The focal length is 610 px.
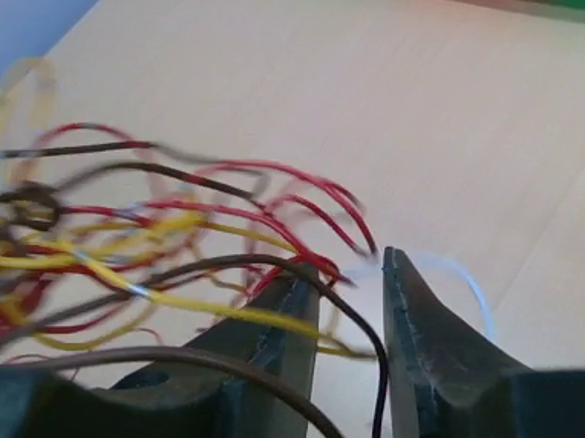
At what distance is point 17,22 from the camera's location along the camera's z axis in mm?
631

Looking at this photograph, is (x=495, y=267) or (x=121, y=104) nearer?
(x=495, y=267)

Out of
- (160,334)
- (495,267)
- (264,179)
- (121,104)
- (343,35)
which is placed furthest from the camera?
(121,104)

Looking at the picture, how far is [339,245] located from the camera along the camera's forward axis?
35.2 cm

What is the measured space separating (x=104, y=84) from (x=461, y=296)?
36.9 cm

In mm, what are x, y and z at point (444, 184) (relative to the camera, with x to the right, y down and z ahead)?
(88, -20, 341)

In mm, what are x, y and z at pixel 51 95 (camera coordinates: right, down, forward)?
(-211, -110, 558)

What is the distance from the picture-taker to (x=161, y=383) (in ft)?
0.246

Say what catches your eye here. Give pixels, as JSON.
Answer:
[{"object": "dark brown wire", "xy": [379, 431]}]

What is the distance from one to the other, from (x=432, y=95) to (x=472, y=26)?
0.061 metres

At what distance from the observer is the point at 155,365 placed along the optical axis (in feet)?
0.283

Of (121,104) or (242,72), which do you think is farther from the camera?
(121,104)

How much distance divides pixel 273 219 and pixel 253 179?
0.154 feet

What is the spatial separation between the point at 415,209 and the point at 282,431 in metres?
0.251

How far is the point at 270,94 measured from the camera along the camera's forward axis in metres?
0.441

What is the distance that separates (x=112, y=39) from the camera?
566mm

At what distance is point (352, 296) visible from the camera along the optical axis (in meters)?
0.333

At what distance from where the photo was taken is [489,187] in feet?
1.075
